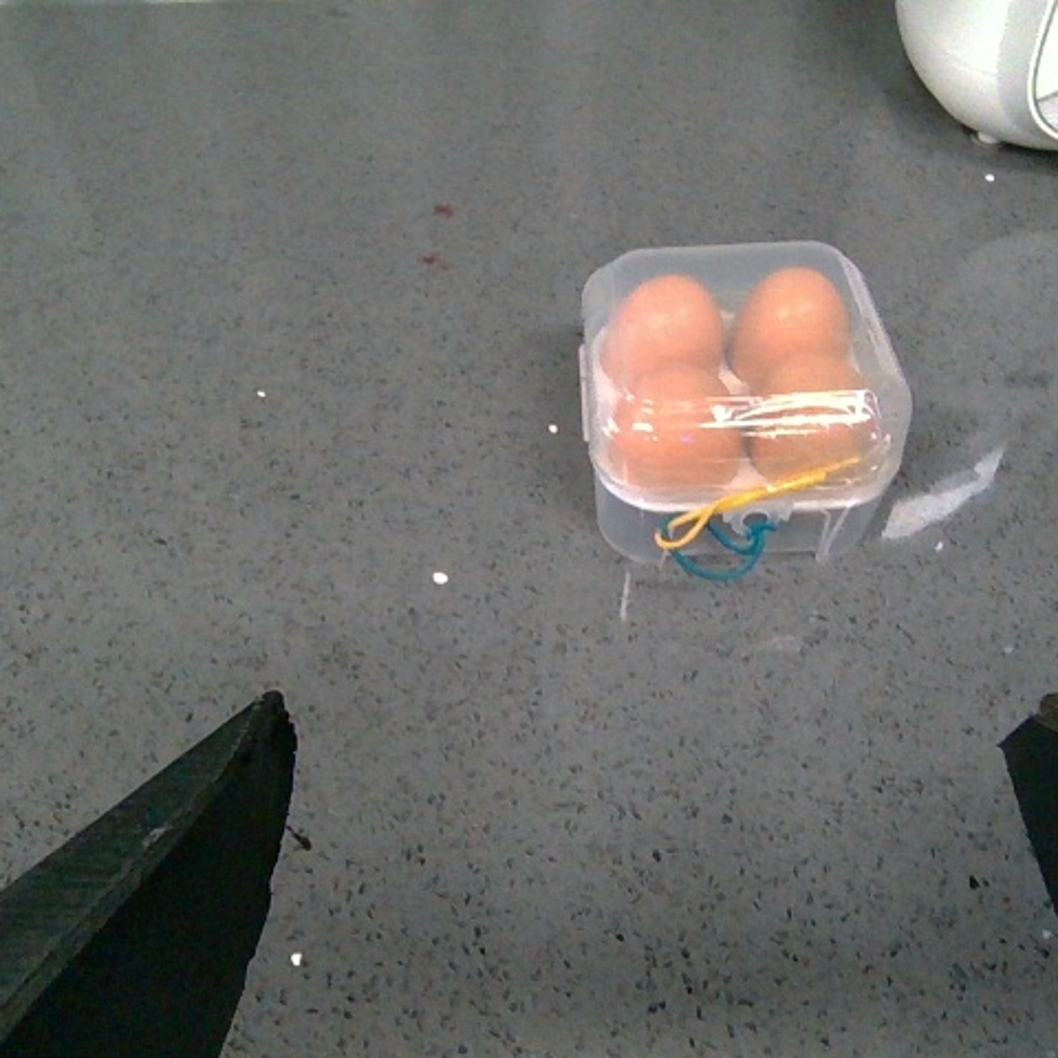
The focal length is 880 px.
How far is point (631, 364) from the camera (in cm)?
28.1
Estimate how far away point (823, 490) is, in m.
0.269
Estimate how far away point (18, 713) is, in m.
0.263
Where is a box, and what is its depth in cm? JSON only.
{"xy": [746, 391], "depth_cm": 27.7}
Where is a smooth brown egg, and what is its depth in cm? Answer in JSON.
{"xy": [790, 318], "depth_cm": 28.9}
